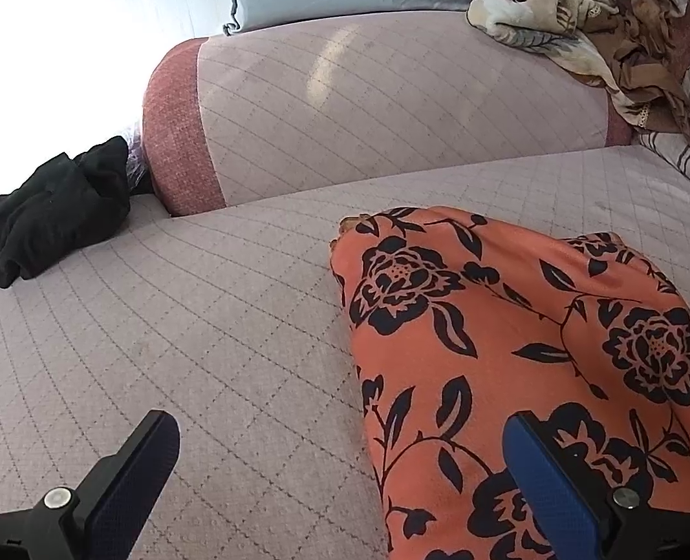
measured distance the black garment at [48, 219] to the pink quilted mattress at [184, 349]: 26.8cm
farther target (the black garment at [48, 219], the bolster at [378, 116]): the bolster
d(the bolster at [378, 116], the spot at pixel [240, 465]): 42.0cm
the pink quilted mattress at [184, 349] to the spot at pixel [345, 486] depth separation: 8.8cm
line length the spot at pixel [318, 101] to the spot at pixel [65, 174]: 33.3cm
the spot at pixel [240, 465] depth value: 20.4cm
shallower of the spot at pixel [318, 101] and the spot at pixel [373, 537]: the spot at pixel [373, 537]
